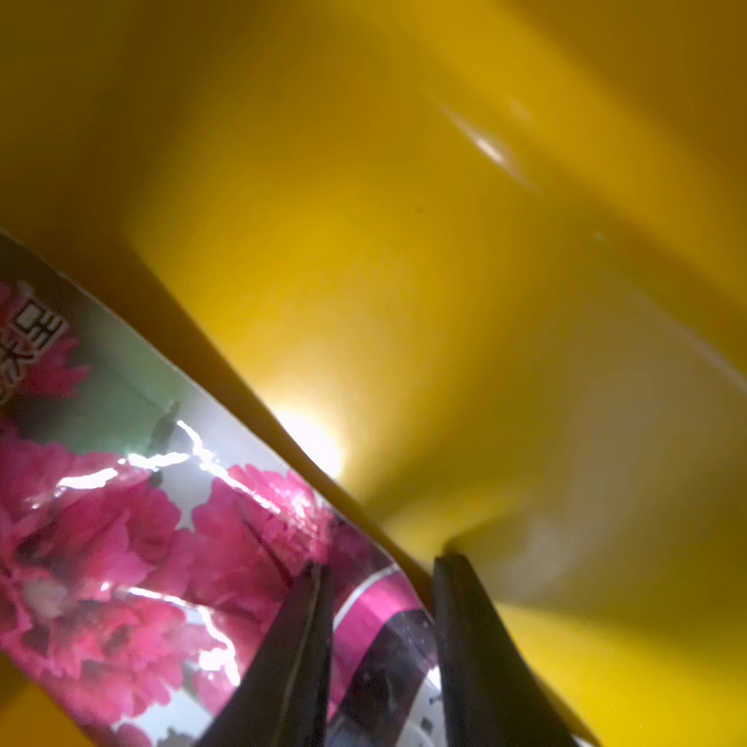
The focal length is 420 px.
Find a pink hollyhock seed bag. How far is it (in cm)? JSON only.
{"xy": [98, 512], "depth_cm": 9.2}
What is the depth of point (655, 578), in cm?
8.6
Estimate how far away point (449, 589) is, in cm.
8.5
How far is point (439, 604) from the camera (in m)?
0.086
